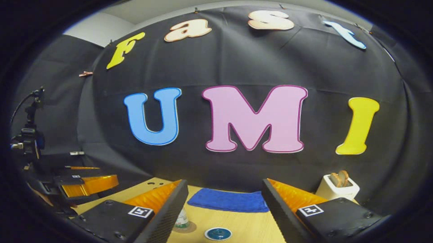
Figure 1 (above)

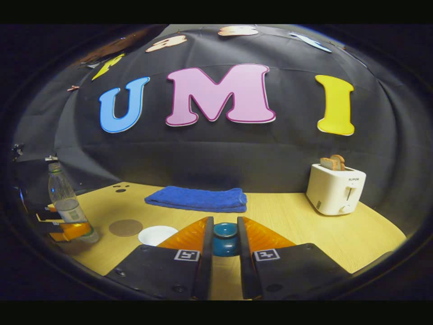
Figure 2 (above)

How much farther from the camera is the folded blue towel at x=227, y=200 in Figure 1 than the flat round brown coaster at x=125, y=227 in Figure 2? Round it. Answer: 29 cm
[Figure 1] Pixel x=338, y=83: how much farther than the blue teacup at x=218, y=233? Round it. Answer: 6 cm
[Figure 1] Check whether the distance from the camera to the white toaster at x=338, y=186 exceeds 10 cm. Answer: Yes
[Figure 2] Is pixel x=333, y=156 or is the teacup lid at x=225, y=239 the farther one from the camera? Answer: Pixel x=333, y=156
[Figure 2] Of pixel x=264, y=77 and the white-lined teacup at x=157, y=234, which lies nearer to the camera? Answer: The white-lined teacup at x=157, y=234
